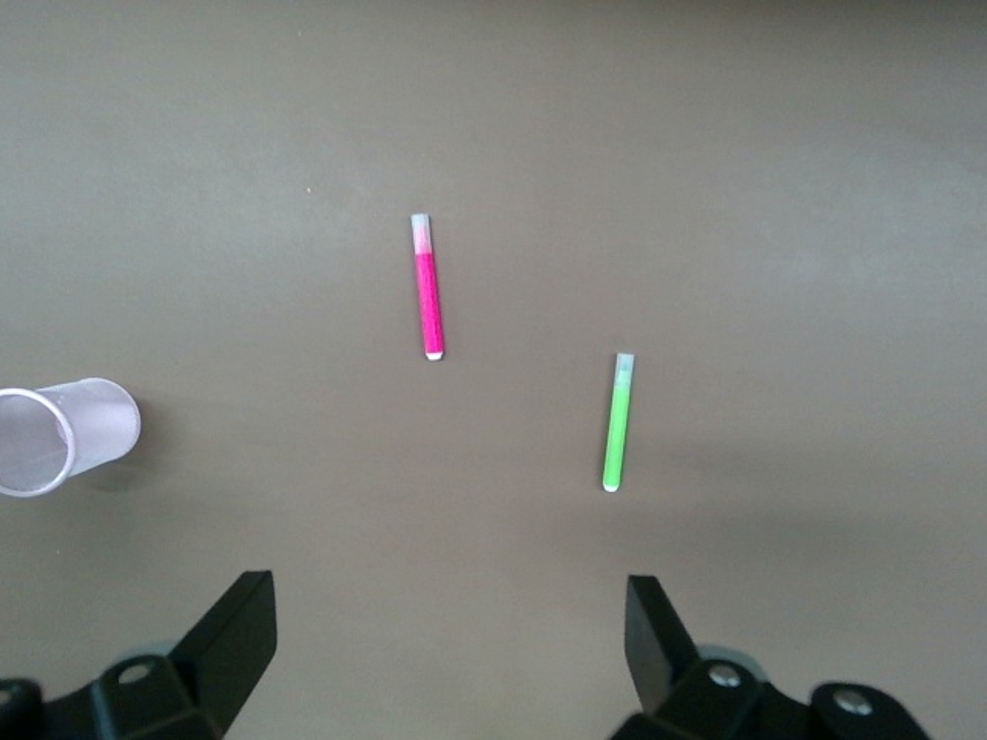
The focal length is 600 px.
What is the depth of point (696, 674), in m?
0.106
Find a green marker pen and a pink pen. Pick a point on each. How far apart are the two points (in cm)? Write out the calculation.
Green marker pen: pixel (625, 361), depth ≈ 55.5 cm
Pink pen: pixel (420, 222), depth ≈ 53.9 cm
Difference in the image plane ≈ 22.6 cm
Depth difference = 55.5 - 53.9 = 1.6 cm
Total distance = sqrt(difference in the image plane^2 + depth difference^2) = sqrt(22.6^2 + 1.6^2) = 22.7 cm
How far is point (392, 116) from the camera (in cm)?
53.5
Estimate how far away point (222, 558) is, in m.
0.594
